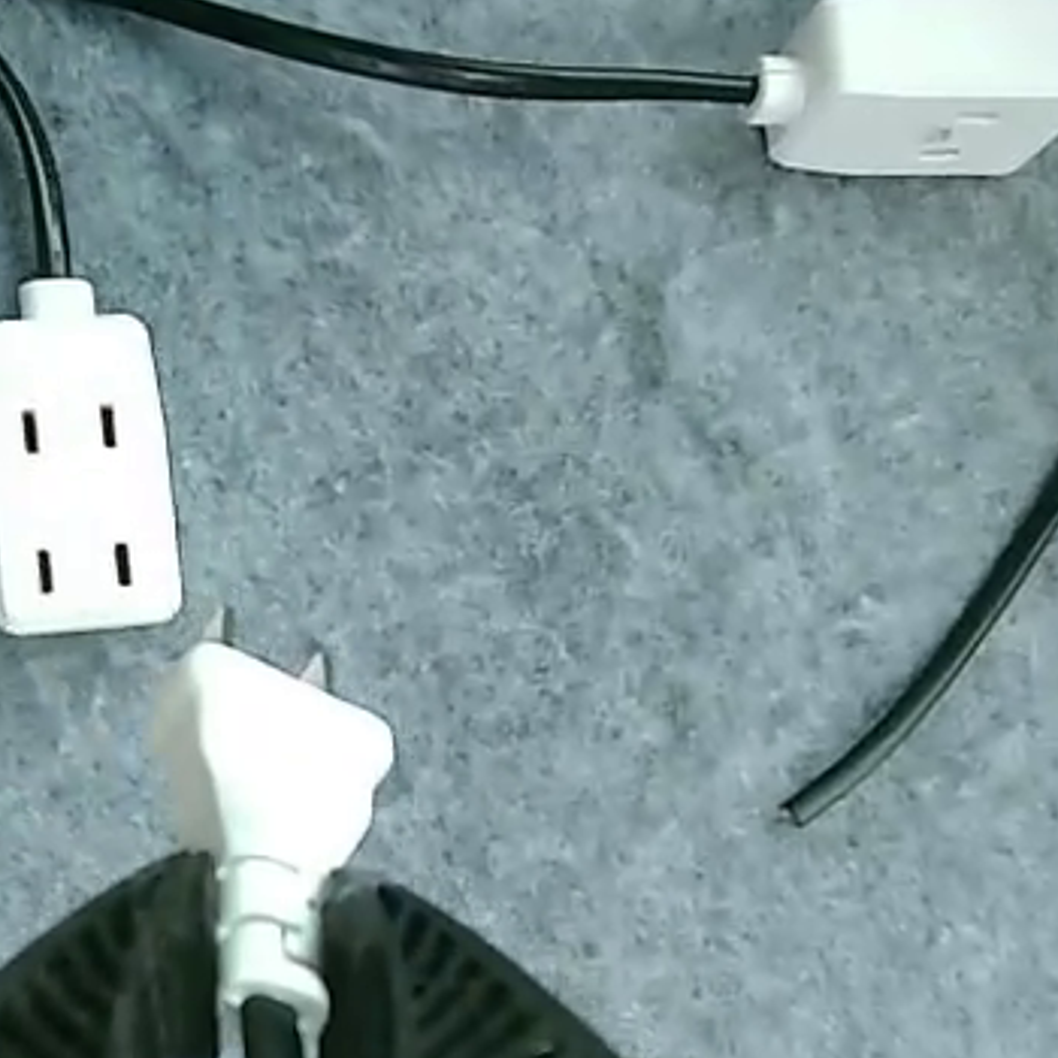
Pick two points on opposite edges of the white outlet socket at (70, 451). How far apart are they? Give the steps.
Real size ≈ 5.9 cm
Opposite edges: (50, 280), (91, 631)
Apparent size = √((91 - 50)² + (631 - 280)²) = 353 px
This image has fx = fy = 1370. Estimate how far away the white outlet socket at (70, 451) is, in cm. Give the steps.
Distance = focal length · real size / apparent size = 1370 · 5.9 / 353 = 22.9 cm
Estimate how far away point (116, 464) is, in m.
0.226
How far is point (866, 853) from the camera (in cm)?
26.3
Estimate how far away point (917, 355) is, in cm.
26.9
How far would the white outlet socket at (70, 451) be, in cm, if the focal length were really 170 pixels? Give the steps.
Distance = focal length · real size / apparent size = 170 · 5.9 / 353 = 2.8 cm
